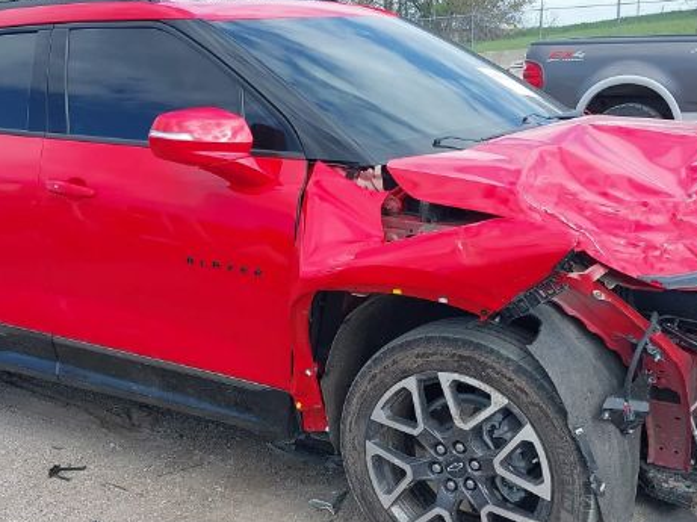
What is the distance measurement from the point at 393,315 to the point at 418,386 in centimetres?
29

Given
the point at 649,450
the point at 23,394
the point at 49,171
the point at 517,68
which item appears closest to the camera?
the point at 649,450

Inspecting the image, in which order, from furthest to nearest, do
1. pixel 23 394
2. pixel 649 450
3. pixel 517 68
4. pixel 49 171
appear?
pixel 517 68 > pixel 23 394 > pixel 49 171 > pixel 649 450

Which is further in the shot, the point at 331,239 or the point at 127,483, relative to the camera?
the point at 127,483

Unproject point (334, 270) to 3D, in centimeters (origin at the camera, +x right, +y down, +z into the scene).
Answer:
(-4, 3, 303)

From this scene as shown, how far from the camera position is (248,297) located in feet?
10.8

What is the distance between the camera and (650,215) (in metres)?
2.98

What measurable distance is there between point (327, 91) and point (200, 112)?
514 millimetres

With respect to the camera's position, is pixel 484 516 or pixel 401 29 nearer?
pixel 484 516

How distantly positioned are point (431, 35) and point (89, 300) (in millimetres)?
1985

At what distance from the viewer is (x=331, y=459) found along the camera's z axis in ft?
11.8

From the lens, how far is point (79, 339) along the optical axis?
3.86 m

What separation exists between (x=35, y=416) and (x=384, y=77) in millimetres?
2365

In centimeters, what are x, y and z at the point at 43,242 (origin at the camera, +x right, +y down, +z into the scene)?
(-120, -7, 383)

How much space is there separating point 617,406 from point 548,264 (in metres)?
0.47

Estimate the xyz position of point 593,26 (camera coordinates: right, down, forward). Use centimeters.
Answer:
(707, -678, 2935)

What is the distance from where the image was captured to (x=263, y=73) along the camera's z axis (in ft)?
11.2

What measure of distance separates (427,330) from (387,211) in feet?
1.28

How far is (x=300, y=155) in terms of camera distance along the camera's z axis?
323cm

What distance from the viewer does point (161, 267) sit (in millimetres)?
3495

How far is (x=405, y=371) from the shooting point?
3039 millimetres

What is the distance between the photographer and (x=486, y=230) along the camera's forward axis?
2.79 meters
